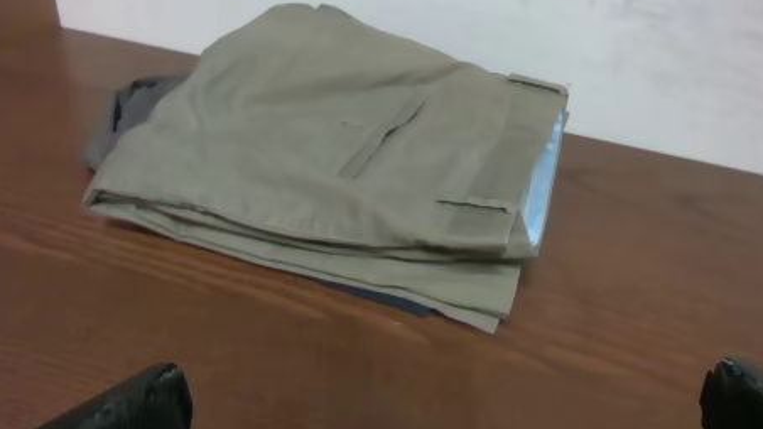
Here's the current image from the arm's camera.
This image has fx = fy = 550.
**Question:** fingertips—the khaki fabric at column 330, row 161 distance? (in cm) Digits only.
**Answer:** 28.4

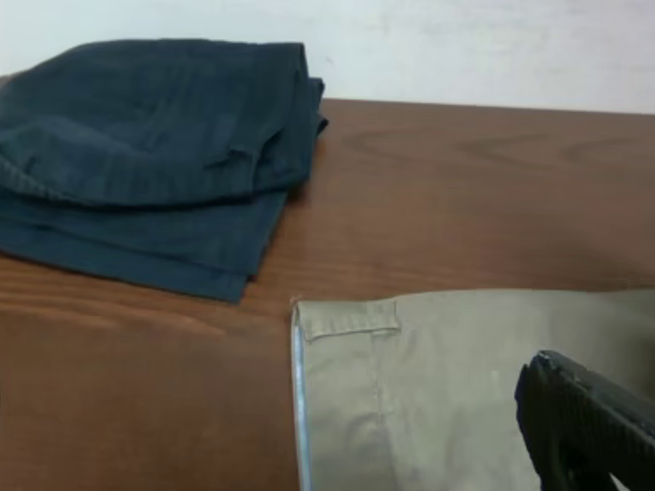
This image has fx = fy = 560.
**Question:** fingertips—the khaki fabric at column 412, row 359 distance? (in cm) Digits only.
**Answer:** 23.2

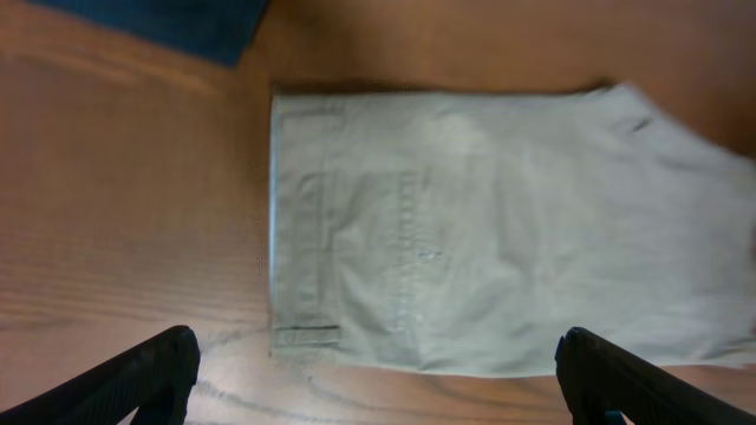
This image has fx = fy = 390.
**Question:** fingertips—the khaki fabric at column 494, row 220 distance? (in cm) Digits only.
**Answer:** 30.1

